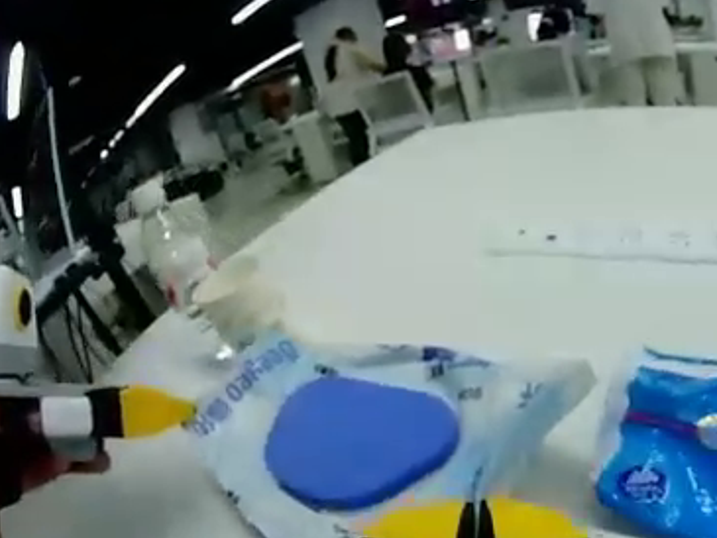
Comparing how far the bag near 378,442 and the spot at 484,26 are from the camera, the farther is the spot at 484,26.
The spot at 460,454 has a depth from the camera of 145 millimetres.
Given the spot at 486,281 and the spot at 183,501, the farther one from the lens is the spot at 486,281.
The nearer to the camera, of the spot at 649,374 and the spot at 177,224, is the spot at 649,374.
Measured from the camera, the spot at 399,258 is 426 millimetres away.
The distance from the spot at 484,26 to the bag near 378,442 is 3706 millimetres.
